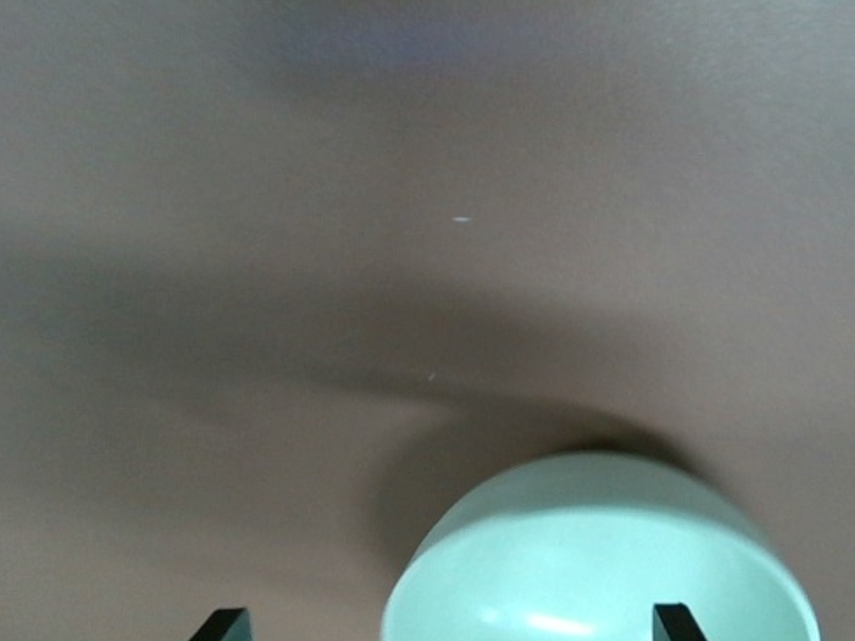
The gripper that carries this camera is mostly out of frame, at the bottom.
- alignment offset from the gripper axis to the pale green bowl at (x=601, y=636): 5.3 centimetres right, then 6.1 centimetres down.
- remaining TCP advance to the pale green bowl at (x=601, y=636): 10.1 centimetres.
